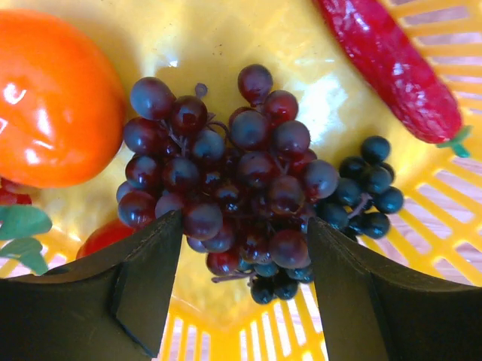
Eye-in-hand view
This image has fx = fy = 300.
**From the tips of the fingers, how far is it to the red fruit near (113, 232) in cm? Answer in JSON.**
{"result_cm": 10}

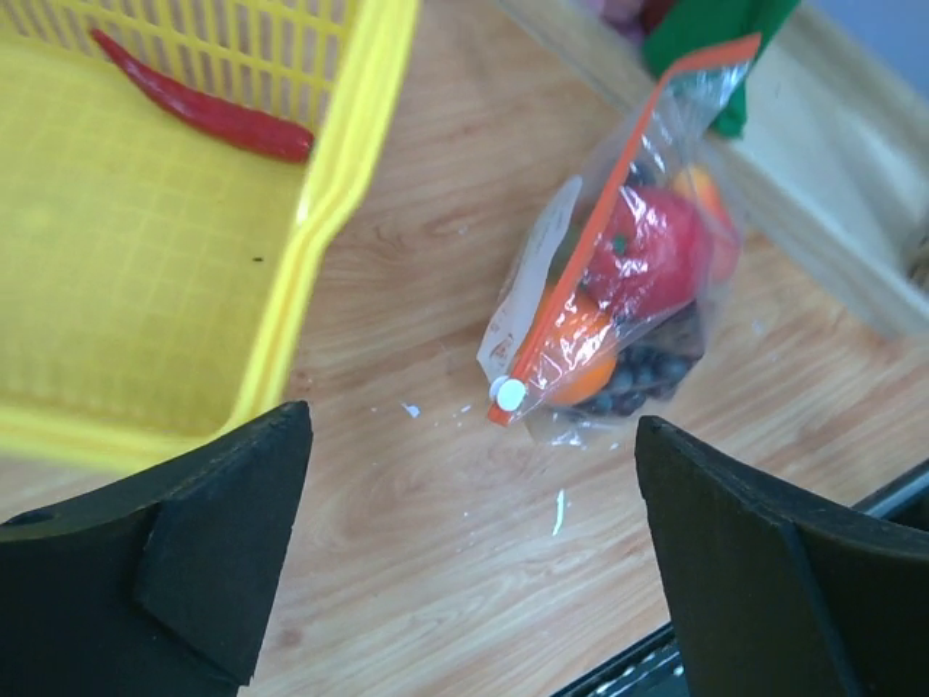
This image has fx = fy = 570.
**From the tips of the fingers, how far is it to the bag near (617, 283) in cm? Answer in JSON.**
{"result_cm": 19}

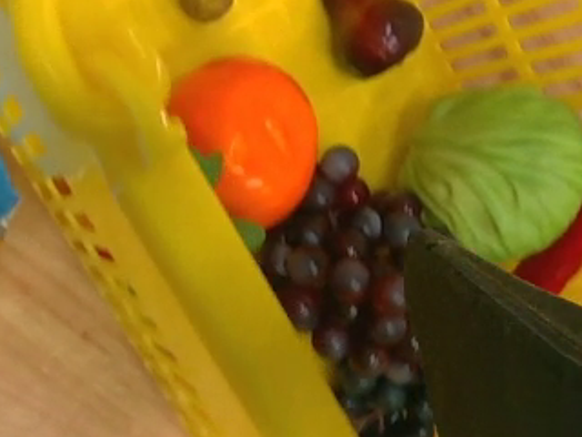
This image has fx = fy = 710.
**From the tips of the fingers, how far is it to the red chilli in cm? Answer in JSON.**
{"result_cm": 34}

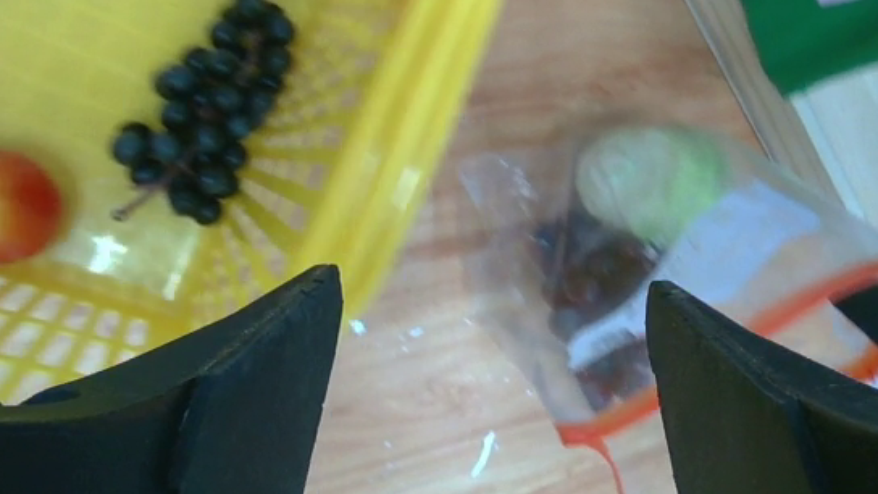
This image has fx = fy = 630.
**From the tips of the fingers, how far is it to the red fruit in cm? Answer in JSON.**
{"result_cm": 28}

